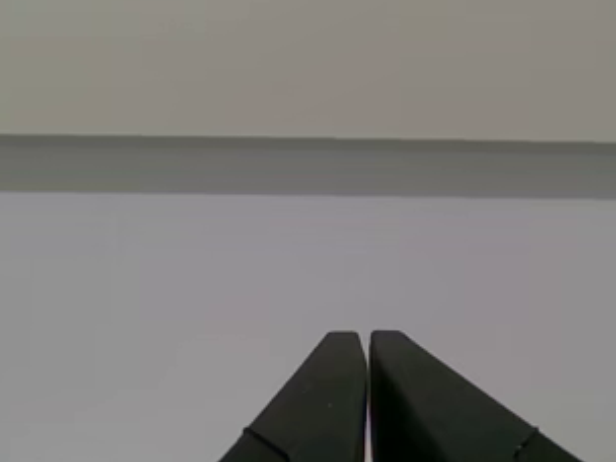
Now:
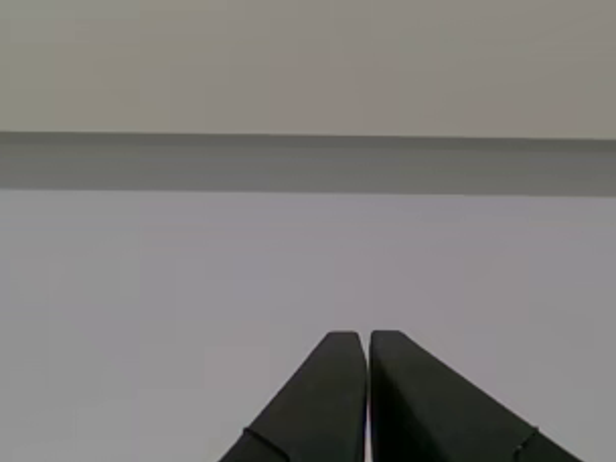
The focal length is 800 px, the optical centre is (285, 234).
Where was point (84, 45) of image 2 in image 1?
[83, 47]
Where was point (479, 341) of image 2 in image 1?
[479, 343]
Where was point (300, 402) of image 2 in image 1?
on the gripper
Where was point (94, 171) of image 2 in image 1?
[94, 173]
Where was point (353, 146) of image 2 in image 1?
[353, 148]
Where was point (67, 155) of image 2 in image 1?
[67, 157]
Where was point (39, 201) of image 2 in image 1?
[39, 203]
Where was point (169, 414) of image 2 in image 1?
[169, 416]
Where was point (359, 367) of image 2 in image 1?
on the gripper
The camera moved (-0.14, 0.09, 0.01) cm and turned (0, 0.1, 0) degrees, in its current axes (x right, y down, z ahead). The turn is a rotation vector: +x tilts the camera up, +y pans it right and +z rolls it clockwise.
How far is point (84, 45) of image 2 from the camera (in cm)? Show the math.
In image 1: (83, 47)
Lens distortion: small
Without the rotation = (83, 47) rotated by (0, -0.1, 0) degrees = (82, 47)
Parallax in x = 82 - 84 = -2 px, too small to triangulate
Estimated depth ≈ 42.9 cm
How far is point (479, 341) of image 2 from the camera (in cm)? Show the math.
In image 1: (479, 343)
Lens distortion: small
Without the rotation = (479, 343) rotated by (0, -0.1, 0) degrees = (478, 343)
Parallax in y = 343 - 341 = 2 px, too small to triangulate
Estimated depth ≈ 54.0 cm
